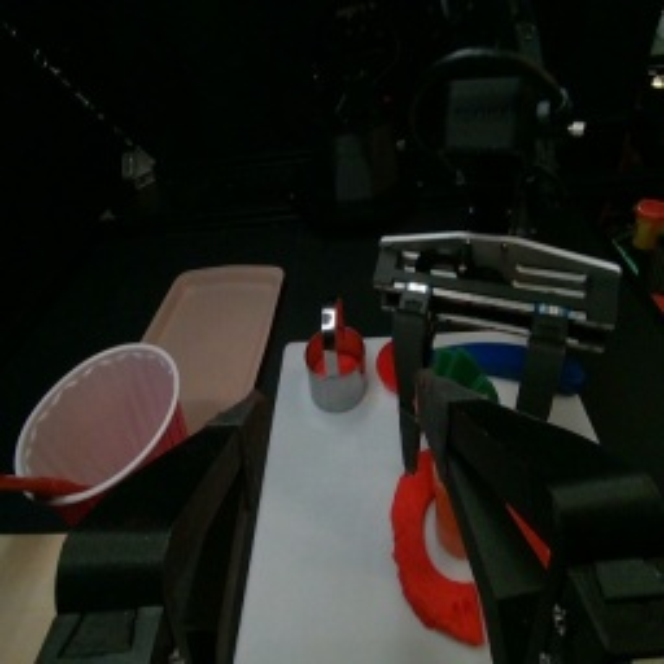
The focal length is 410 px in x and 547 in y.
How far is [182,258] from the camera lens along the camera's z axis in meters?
0.575

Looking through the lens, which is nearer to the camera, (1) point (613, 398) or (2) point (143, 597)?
(2) point (143, 597)

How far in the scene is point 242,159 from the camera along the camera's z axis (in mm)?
750

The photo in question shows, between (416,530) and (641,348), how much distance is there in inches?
10.39

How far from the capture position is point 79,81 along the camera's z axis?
634 mm

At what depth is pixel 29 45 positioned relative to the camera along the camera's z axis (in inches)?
21.76

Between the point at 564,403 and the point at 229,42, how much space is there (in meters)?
0.634

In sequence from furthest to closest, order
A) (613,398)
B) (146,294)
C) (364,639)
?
(146,294) → (613,398) → (364,639)

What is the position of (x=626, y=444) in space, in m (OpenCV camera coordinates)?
(0.232, 0.065, 0.318)

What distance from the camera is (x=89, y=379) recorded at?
0.282 meters

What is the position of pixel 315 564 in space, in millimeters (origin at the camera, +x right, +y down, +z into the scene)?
(-13, 122, 287)

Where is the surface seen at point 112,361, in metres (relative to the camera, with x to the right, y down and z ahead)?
(-0.156, 0.014, 0.286)

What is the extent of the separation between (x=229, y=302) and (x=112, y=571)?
43.6 cm

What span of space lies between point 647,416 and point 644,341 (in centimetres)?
7.7

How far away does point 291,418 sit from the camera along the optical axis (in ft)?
1.210

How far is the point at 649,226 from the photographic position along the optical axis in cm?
71.5

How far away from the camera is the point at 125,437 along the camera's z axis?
0.304 m

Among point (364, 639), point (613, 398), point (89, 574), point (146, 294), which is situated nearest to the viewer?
point (89, 574)

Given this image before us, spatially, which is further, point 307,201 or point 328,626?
point 307,201

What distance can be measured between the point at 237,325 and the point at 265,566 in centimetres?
22.7

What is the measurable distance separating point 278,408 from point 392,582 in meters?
0.158

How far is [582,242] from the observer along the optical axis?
0.486 metres

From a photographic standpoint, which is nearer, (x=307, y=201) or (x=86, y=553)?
(x=86, y=553)
